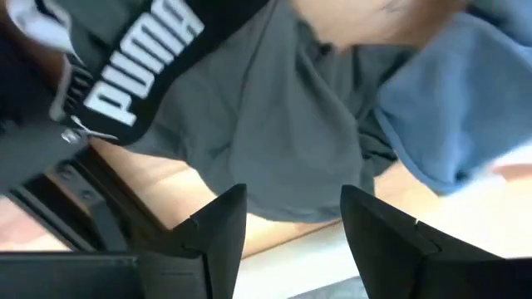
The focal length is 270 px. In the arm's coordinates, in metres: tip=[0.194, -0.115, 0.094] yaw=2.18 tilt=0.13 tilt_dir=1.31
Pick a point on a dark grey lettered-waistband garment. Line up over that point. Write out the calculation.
Dark grey lettered-waistband garment: pixel (274, 124)
Spot straight below the gripper: (278, 146)
Error right in the image ≈ -0.001 m
Error up in the image ≈ 0.012 m
Image right, in the arm's axes = (cos(yaw), sin(yaw)) = (cos(2.18), sin(2.18)) = (-0.572, 0.820)
Image up, in the arm's axes = (-sin(yaw), cos(yaw)) = (-0.820, -0.572)
Move = error right · image right + error up · image up = -0.001 · (-0.572, 0.820) + 0.012 · (-0.820, -0.572) = (-0.009, -0.008) m
Goal = tip + move = (0.194, -0.115) + (-0.009, -0.008) = (0.185, -0.123) m
Distance to move = √((-0.009)² + (-0.008)²) = 0.012 m
Lined up before moving (within 0.02 m)? 0.012 < 0.02, so yes
